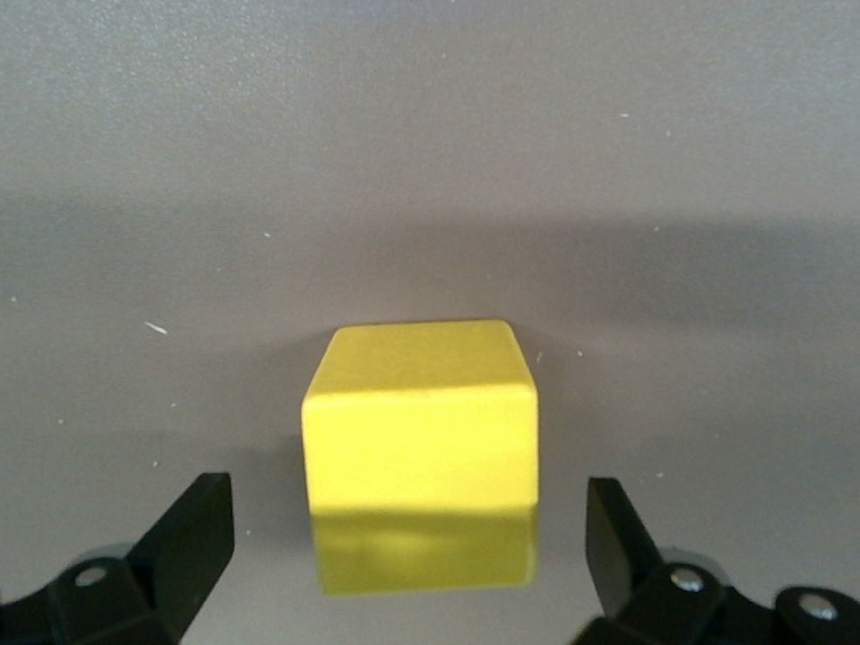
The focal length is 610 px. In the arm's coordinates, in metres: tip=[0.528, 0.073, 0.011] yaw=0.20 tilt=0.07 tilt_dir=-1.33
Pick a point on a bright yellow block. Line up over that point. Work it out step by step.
Bright yellow block: pixel (417, 411)
Going straight down, the gripper lands at: (415, 492)
Offset right in the picture ≈ 0.002 m
Offset up in the picture ≈ 0.036 m
Picture right, in the arm's axes = (cos(yaw), sin(yaw)) = (cos(0.20), sin(0.20)) = (0.980, 0.199)
Picture up, in the arm's axes = (-sin(yaw), cos(yaw)) = (-0.199, 0.980)
Move = offset right × picture right + offset up × picture up = 0.002 × (0.980, 0.199) + 0.036 × (-0.199, 0.980) = (-0.005, 0.036) m
Goal = tip + move = (0.528, 0.073) + (-0.005, 0.036) = (0.523, 0.109) m
Length of the move = √((-0.005)² + 0.036²) = 0.036 m
Lined up before the move (within 0.02 m)? 0.036 ≥ 0.02, so no
